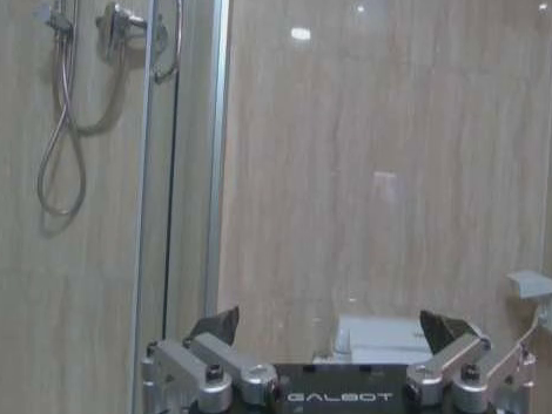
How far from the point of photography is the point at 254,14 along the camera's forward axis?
114.0 cm

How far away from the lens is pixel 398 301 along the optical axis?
110.4 cm

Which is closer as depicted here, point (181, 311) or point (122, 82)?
point (181, 311)

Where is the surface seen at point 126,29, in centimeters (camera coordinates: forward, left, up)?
(104.4, 39.5, 35.3)

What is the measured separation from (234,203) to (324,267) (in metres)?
0.301

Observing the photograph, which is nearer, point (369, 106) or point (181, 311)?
point (181, 311)

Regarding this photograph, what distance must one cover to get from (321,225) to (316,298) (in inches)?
6.34

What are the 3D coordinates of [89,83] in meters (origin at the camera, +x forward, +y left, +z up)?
(1.129, 0.526, 0.263)

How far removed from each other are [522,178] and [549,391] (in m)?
0.487

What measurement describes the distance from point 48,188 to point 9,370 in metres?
0.391

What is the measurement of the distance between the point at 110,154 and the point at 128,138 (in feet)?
0.192

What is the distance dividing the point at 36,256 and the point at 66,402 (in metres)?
0.318

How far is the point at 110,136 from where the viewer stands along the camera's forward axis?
3.700ft

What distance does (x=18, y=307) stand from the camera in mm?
1133

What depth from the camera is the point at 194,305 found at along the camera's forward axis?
103.8cm

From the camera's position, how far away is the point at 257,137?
1135mm

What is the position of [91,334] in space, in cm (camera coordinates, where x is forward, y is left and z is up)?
(112.2, 51.6, -26.9)

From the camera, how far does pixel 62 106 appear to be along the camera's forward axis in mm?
1127

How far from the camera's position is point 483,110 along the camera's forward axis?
1.100 meters

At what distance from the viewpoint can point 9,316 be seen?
3.719 feet
